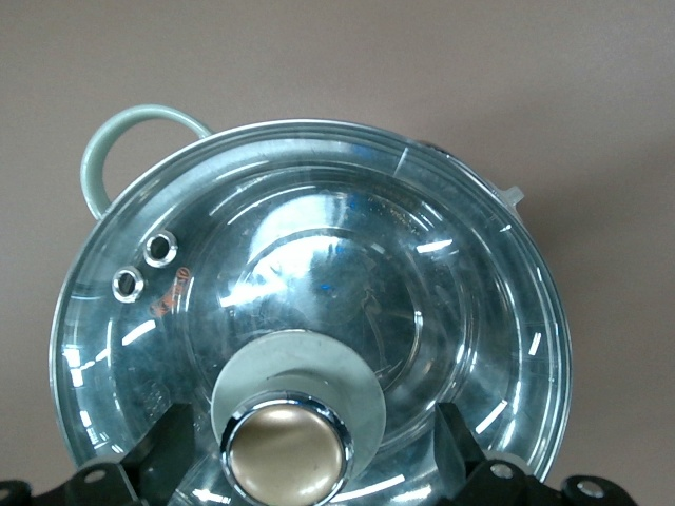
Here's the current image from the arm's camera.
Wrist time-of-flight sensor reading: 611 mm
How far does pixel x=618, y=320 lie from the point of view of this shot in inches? 12.5 inches
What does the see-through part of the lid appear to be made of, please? Clear glass
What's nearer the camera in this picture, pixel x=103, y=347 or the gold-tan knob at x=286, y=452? the gold-tan knob at x=286, y=452
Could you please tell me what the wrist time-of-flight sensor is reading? The wrist time-of-flight sensor is reading 611 mm.
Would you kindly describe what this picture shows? A pot with a clear lid and a pale green handle sits on a plain brownish surface, with the dark jaws of a gripper reaching in from the bottom edge.
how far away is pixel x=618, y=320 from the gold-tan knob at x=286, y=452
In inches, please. 11.8 inches
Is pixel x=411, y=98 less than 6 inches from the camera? no
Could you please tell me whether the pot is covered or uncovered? The pot is covered with its lid.
